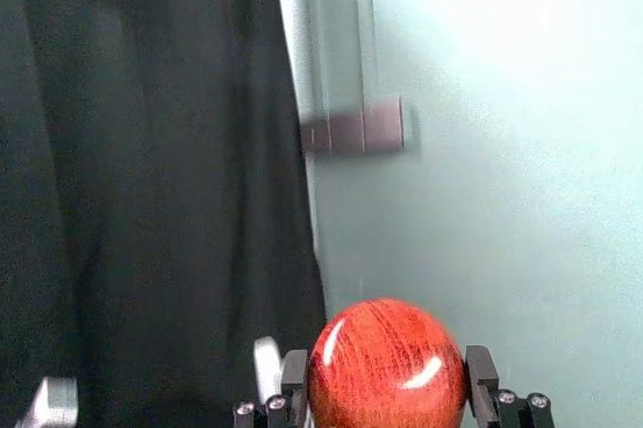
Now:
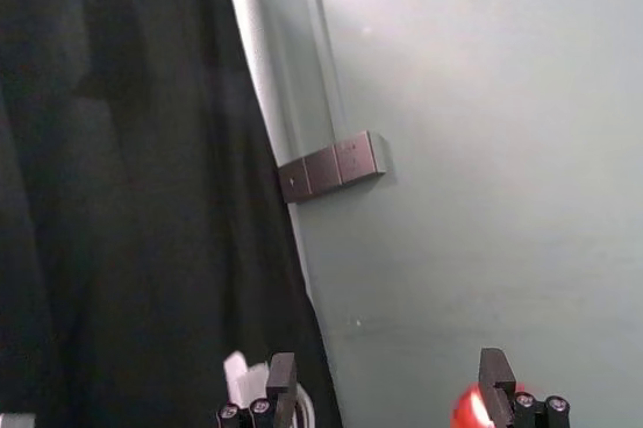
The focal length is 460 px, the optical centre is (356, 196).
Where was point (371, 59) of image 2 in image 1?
[414, 25]
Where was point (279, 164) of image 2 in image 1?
[302, 116]
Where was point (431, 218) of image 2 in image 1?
[450, 199]
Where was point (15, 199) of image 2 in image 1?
[36, 128]
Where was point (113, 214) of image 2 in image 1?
[132, 152]
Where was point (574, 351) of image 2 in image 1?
[567, 350]
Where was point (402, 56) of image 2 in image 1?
[449, 28]
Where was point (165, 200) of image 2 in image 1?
[185, 142]
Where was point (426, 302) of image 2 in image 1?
[430, 279]
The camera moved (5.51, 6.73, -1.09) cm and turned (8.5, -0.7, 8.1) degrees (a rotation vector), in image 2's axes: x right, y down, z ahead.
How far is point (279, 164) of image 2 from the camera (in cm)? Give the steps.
Match in image 1: (302, 116)
Lens distortion: small
Corrected for the turn = (302, 116) rotated by (-8.5, 0.7, -8.1) degrees = (303, 193)
Shift in y = 193 - 164 = 29 px
Pixels from centre = 193 - 196 = -3 px
Depth = (focal length * move down - pixels from centre * move ahead) / shift = (460 * 6.73 - (-3) * (-1.09)) / 29 = (3095.8 - 3.27) / 29 = 3092.53 / 29 = 106.6 cm
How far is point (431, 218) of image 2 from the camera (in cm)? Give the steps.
Match in image 1: (450, 199)
Lens distortion: small
Corrected for the turn = (450, 199) rotated by (-8.5, 0.7, -8.1) degrees = (461, 254)
Shift in y = 254 - 218 = 36 px
Pixels from centre = 254 - 196 = 58 px
Depth = (focal length * move down - pixels from centre * move ahead) / shift = (460 * 6.73 - 58 * (-1.09)) / 36 = (3095.8 - (-63.22)) / 36 = 3159.02 / 36 = 87.8 cm
